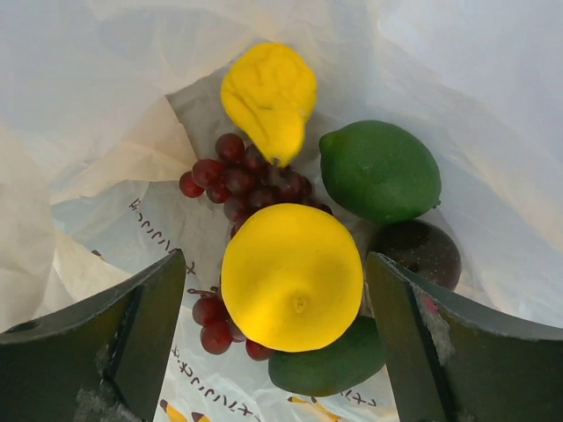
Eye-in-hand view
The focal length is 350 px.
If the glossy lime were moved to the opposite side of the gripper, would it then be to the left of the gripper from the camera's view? yes
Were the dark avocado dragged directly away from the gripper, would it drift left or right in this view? right
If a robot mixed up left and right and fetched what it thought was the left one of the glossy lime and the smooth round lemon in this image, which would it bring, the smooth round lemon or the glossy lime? the glossy lime
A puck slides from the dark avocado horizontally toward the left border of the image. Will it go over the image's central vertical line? yes
